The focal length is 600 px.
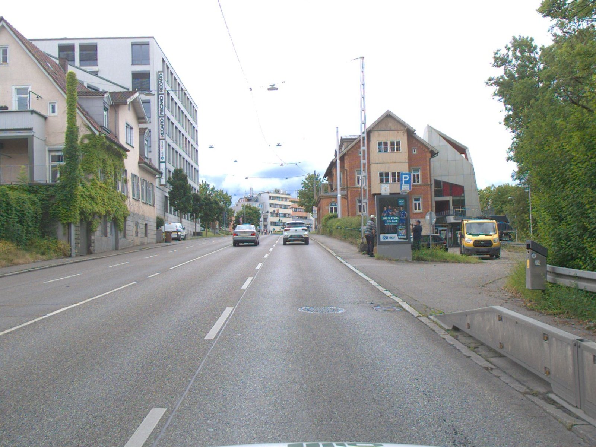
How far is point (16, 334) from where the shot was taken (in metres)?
8.51

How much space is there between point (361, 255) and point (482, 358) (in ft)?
63.1

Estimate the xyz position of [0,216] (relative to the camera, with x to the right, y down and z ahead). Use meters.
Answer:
(-13.02, -0.29, 26.46)

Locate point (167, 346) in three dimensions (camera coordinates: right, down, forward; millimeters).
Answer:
(-1642, 1465, 7560)

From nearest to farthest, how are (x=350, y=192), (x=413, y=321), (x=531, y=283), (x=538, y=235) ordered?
(x=413, y=321)
(x=531, y=283)
(x=538, y=235)
(x=350, y=192)

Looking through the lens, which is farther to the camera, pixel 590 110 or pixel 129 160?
pixel 129 160

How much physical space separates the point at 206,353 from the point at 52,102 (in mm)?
33614

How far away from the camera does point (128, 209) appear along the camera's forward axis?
42.9 metres

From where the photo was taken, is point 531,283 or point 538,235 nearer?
point 531,283

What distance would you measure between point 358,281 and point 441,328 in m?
7.01

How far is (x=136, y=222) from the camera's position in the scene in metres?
45.7

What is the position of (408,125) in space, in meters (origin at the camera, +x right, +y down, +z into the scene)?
(13.16, -11.11, 71.31)

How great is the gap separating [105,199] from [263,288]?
26.2m

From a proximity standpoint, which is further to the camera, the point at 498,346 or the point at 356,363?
the point at 498,346

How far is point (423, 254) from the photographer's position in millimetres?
25761

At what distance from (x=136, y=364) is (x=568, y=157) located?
8374 millimetres

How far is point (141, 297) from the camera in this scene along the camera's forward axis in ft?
40.8

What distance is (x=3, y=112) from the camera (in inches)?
1361

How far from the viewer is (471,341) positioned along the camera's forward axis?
788 cm

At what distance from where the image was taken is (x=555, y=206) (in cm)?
1131

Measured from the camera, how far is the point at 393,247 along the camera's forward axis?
81.4 ft

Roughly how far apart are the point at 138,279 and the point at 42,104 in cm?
2422

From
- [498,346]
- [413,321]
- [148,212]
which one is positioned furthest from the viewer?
[148,212]
